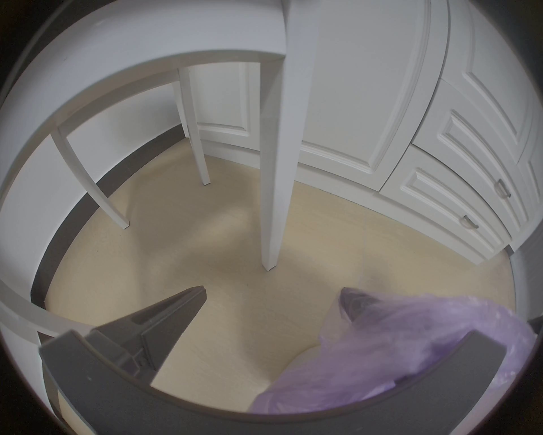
1. What's the camera's distance to the spot at pixel [167, 250], in millimetres?
338
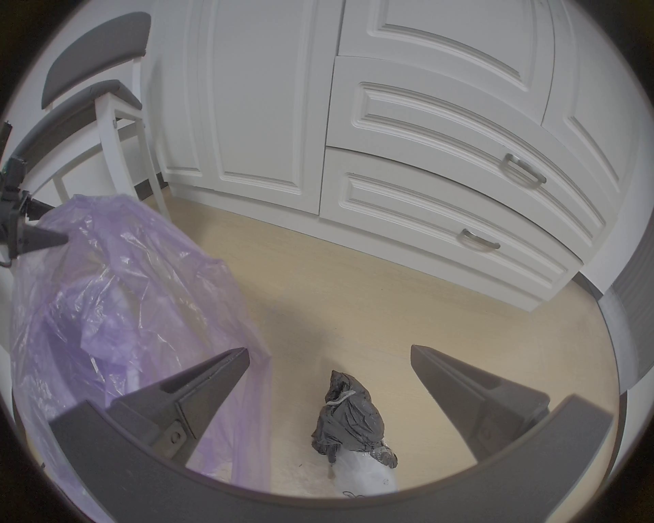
2. What's the camera's distance to the spot at pixel [425, 284], in millimetres?
438
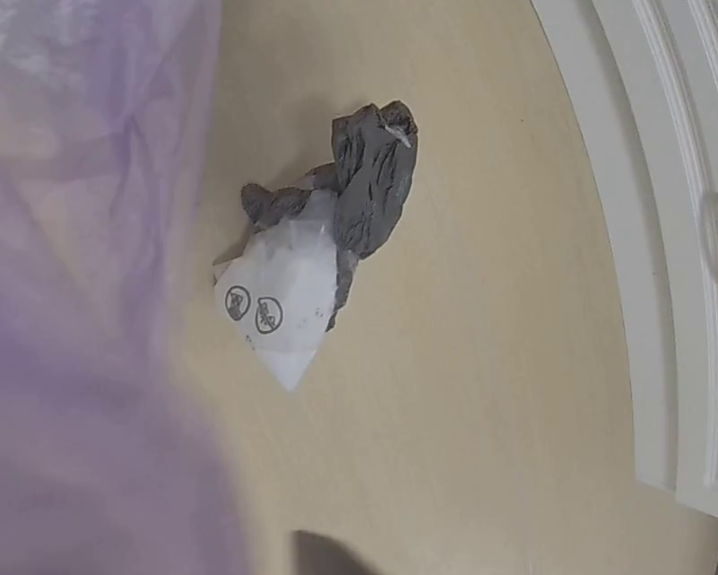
3. What's the camera's distance to the spot at pixel [592, 277], in millimetres?
603
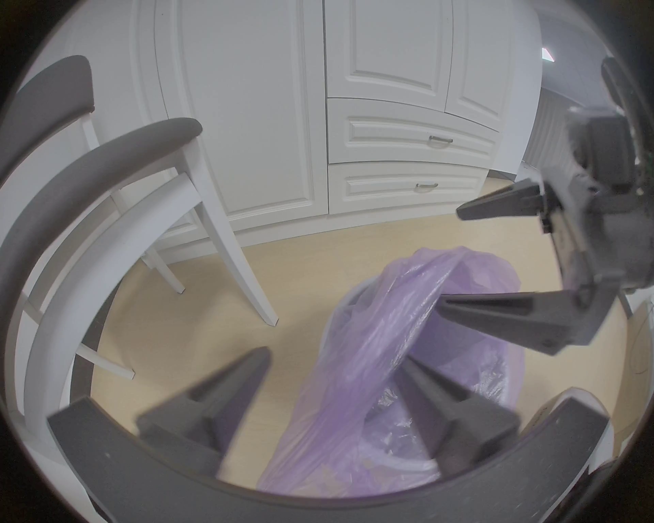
4. What's the camera's distance to the spot at pixel [181, 283], in millimetres?
517
